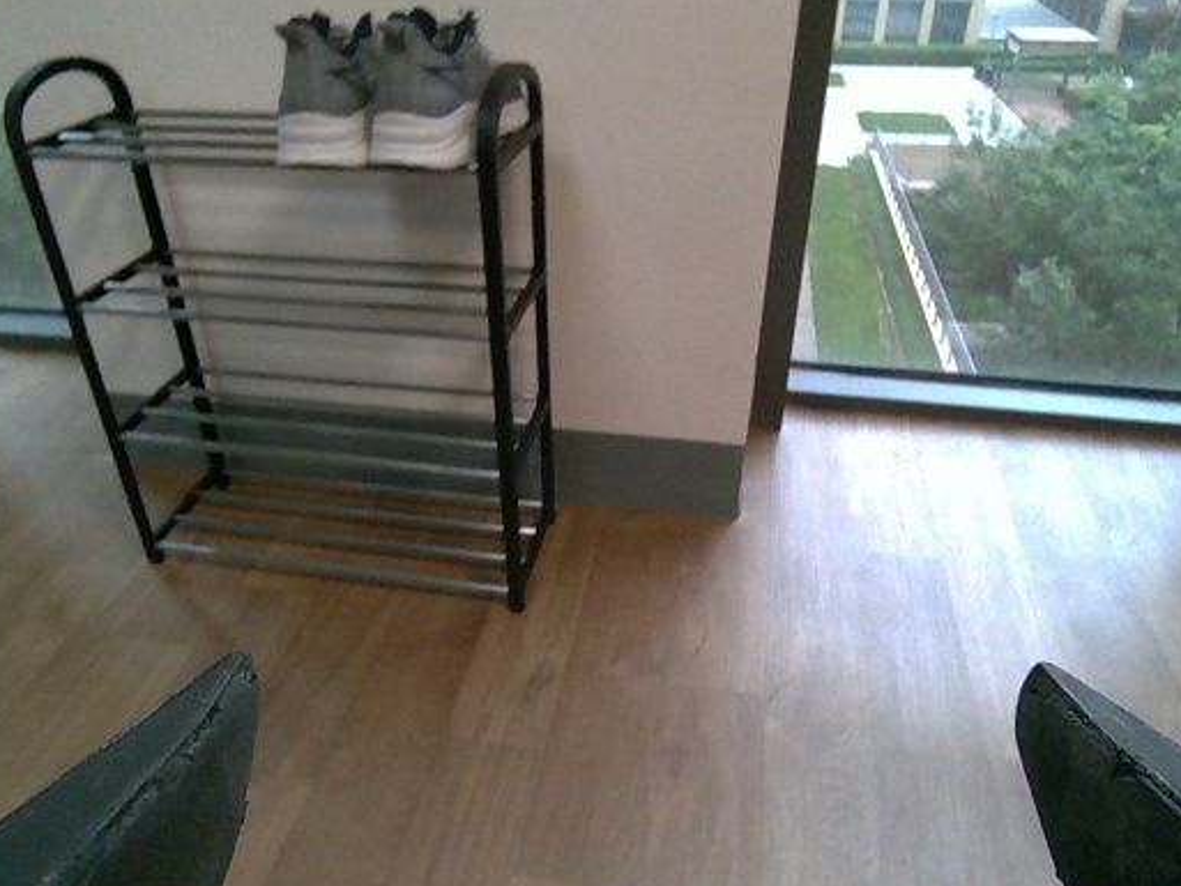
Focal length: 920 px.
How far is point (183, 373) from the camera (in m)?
1.191
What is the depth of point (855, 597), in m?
1.107
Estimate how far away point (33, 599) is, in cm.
114.5
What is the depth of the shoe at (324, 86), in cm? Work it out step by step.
True size: about 13.2 cm
Edges: (324, 17), (324, 164)
Size in the image = 164 - 17 = 147 px
Depth = focal length * true size / size in the image = 920 * 13.2 / 147 = 82.6 cm
